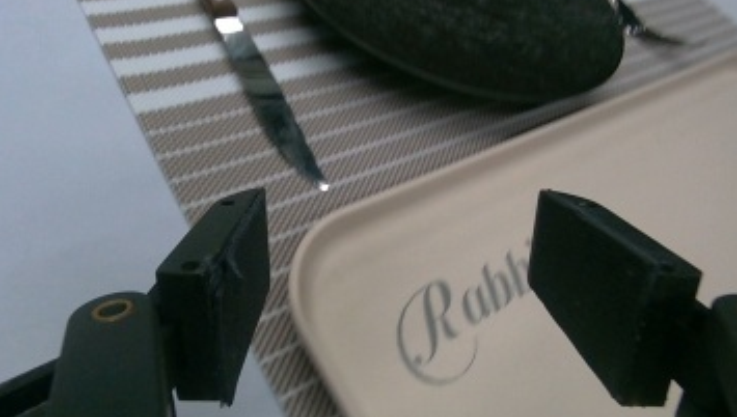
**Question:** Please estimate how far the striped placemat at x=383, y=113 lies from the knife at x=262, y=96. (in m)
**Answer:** 0.057 m

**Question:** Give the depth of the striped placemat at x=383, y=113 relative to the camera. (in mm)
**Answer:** 220 mm

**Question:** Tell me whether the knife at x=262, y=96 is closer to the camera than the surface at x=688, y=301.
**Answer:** no

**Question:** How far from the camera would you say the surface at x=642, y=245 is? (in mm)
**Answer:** 78 mm

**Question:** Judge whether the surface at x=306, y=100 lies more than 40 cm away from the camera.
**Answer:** no

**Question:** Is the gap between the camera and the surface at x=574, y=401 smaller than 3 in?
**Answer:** no

